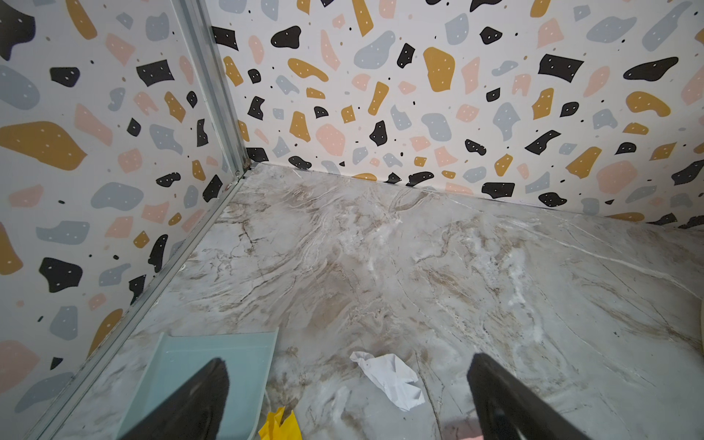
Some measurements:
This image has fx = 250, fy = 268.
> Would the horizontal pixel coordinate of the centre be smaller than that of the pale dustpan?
no
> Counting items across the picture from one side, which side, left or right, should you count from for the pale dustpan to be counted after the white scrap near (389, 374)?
right
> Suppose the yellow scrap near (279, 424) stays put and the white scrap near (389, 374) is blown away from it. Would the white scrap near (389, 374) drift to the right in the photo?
yes
